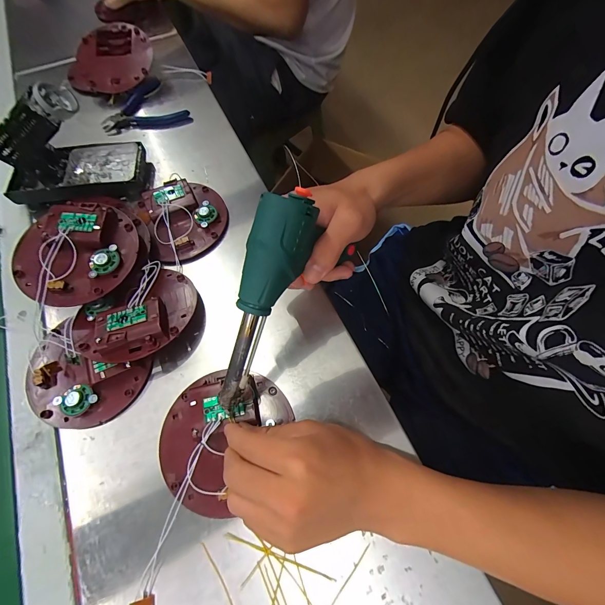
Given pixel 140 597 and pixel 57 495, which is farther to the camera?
pixel 57 495

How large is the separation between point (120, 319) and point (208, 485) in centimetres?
17.0

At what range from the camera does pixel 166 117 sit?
18.67 inches

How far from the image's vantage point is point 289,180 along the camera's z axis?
3.152ft

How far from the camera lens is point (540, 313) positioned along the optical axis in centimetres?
23.6

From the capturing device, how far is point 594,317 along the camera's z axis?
187 mm

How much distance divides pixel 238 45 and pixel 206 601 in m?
0.985

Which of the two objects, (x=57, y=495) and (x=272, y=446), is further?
(x=57, y=495)

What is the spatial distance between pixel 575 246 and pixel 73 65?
0.762 meters

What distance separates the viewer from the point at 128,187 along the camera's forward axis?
400 millimetres

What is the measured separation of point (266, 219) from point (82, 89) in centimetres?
57.0

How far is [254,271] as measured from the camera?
209mm

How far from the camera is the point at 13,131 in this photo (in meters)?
0.336

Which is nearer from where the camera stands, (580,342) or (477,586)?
(580,342)

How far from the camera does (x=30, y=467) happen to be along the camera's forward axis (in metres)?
0.277

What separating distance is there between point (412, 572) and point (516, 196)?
12.19 inches

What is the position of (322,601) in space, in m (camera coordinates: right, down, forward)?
(0.015, 0.231, 0.235)

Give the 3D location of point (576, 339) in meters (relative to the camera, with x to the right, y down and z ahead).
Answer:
(0.179, 0.024, 0.198)

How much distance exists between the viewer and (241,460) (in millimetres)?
221

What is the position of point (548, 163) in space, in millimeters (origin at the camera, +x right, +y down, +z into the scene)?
(172, -97, 212)

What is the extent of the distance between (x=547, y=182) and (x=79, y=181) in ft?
1.703

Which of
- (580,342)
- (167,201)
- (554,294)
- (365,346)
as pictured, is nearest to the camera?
(580,342)

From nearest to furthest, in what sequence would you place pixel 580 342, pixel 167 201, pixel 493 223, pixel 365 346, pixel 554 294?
pixel 580 342 < pixel 554 294 < pixel 493 223 < pixel 167 201 < pixel 365 346
